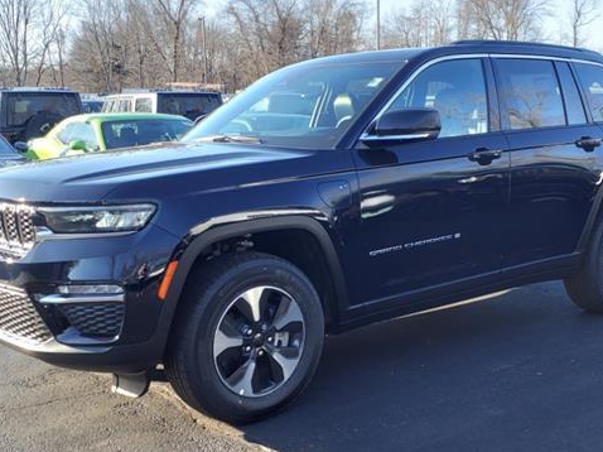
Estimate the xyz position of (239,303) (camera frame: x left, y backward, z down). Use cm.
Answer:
(30, -357, 38)

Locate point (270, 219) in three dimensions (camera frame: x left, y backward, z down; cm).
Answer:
(15, -358, -3)

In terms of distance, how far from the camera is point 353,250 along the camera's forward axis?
390cm

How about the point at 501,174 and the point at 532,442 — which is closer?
the point at 532,442

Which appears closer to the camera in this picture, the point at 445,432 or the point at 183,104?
the point at 445,432

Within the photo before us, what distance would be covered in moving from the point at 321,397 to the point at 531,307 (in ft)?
8.36

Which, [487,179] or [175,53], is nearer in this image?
[487,179]

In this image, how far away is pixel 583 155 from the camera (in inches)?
200

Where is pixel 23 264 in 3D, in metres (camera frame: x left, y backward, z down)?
(1.23, -3.27, 0.17)

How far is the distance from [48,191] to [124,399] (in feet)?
4.48

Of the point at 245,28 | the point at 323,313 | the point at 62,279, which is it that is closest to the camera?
the point at 62,279

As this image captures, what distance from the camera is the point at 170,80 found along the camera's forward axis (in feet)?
159

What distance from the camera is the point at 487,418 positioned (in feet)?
12.2

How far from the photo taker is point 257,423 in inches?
146

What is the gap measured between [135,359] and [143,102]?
495 inches

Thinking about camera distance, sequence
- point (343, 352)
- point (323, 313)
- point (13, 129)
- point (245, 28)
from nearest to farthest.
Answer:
1. point (323, 313)
2. point (343, 352)
3. point (13, 129)
4. point (245, 28)

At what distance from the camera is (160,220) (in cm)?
325

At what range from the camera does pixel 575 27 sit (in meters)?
48.0

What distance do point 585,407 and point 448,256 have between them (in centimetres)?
112

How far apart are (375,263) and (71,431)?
5.88ft

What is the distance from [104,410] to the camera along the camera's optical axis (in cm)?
392

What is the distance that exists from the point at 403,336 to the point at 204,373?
2.06 meters

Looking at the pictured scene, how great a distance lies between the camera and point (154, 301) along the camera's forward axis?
3243 mm
